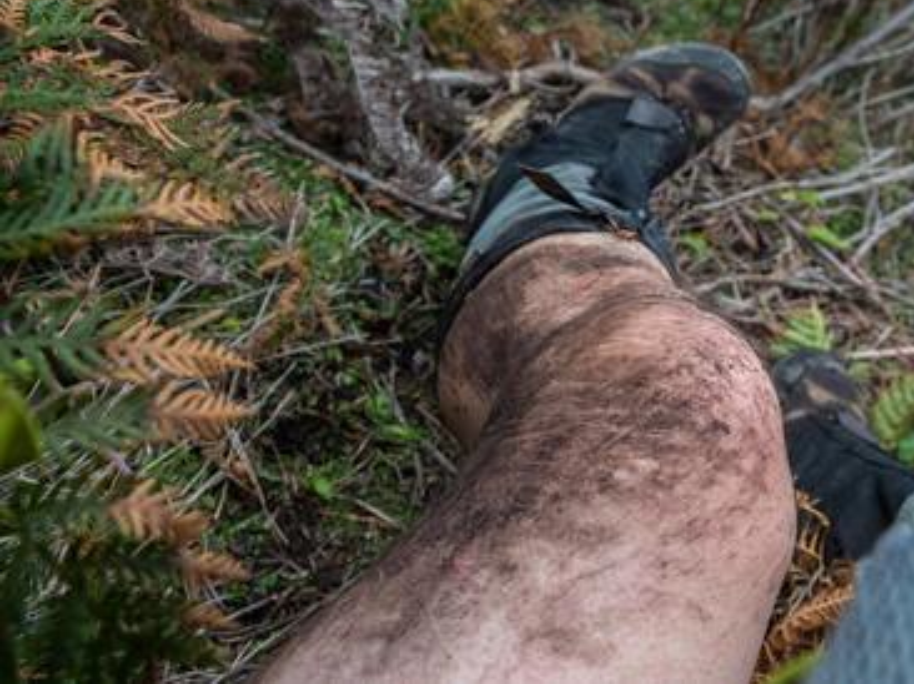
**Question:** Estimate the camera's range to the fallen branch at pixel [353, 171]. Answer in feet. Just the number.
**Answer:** 5.2

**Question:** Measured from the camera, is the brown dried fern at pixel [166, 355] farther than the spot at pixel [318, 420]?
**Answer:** no

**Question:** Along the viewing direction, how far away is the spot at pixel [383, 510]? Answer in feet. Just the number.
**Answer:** 4.5

